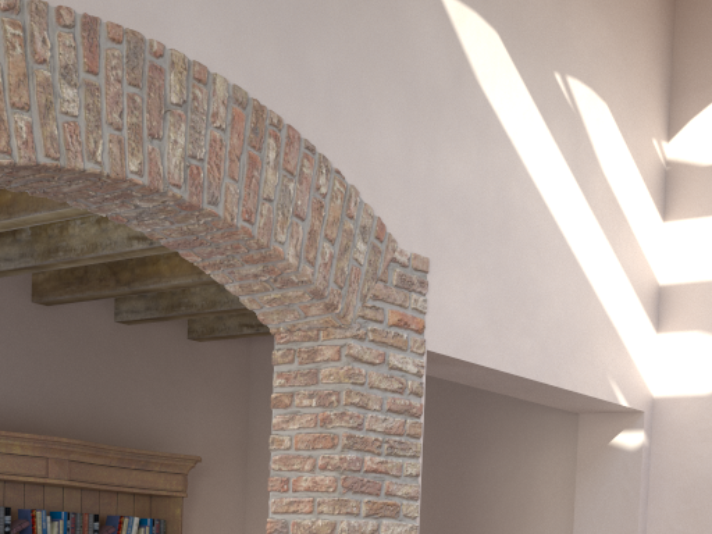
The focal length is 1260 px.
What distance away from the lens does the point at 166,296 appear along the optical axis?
7.37m

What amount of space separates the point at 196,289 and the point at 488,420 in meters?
1.71

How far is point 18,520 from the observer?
267 inches

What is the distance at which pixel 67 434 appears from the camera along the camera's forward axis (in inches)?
286

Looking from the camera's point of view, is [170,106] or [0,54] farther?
[170,106]

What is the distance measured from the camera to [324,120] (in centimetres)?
475

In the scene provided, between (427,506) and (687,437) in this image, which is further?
(427,506)

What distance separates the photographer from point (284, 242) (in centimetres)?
451

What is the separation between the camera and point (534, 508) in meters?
6.75

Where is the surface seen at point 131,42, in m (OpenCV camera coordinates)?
(-0.63, -0.60, 4.12)

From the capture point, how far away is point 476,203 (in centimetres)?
539

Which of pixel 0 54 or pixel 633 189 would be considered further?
pixel 633 189

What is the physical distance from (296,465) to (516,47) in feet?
6.74

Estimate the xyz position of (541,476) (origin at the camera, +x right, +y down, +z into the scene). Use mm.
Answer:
(980, 1068, 6764)

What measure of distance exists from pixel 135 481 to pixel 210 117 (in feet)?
11.2

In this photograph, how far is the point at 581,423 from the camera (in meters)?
6.57

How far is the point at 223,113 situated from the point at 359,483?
4.25 feet

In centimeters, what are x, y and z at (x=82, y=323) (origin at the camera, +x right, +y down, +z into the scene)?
(-150, 33, 746)

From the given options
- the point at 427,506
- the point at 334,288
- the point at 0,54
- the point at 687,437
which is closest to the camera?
the point at 0,54

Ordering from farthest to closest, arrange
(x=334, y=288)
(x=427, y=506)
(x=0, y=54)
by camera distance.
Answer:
(x=427, y=506)
(x=334, y=288)
(x=0, y=54)

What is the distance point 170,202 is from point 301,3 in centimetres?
92

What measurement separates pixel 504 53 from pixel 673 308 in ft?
5.36

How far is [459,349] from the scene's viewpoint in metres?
5.20
